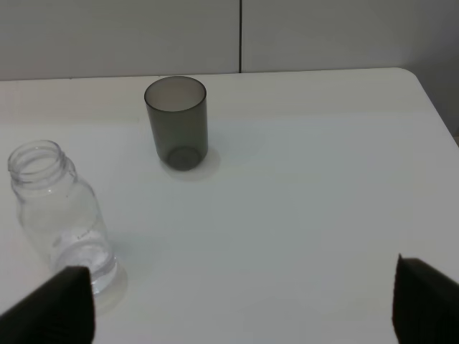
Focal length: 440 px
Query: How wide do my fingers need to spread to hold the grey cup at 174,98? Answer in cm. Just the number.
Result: 6
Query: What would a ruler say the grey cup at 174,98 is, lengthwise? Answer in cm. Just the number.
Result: 11
